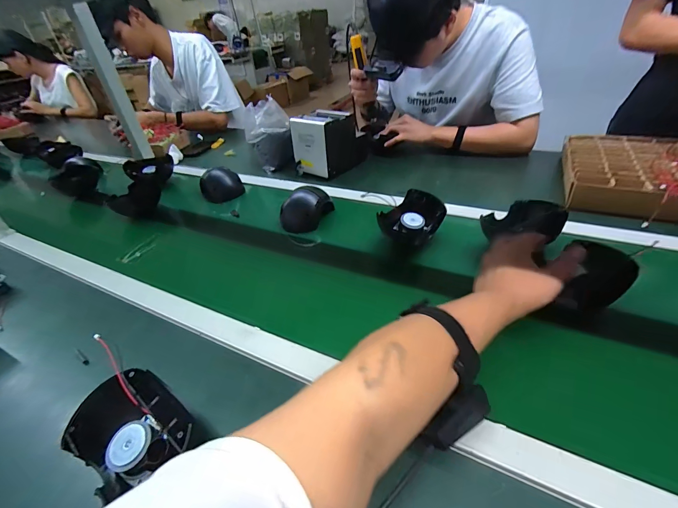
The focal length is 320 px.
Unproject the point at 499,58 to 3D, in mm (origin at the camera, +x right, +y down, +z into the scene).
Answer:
(413, -502, 828)

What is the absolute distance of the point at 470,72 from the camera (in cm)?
89.1

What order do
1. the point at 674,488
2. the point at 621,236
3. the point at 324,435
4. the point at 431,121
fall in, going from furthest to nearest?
the point at 431,121, the point at 674,488, the point at 621,236, the point at 324,435

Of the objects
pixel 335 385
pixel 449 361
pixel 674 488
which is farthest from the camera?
pixel 674 488

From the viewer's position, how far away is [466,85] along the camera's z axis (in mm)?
914

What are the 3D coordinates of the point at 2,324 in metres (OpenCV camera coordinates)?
(-0.559, 0.118, 0.535)

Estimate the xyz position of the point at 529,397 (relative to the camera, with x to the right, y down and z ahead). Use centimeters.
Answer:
(55.9, 42.1, 94.4)

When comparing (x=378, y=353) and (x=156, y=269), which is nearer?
(x=378, y=353)

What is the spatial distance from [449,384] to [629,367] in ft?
2.669

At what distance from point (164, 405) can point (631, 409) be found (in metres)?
0.999

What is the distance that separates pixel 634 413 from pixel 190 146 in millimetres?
1562

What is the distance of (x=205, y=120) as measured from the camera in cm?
124.9

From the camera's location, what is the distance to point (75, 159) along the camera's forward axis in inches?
40.55

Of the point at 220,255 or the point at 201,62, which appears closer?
the point at 220,255

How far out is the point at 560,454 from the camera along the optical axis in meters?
0.317

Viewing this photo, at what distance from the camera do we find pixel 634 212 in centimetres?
58.7

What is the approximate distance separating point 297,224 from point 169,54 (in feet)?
3.489

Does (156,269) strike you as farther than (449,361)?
Yes

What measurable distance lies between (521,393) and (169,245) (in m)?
1.057

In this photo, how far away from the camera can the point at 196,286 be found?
824 millimetres

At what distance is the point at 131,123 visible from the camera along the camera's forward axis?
3.193 ft

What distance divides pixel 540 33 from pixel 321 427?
2.664m

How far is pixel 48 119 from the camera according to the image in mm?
1652
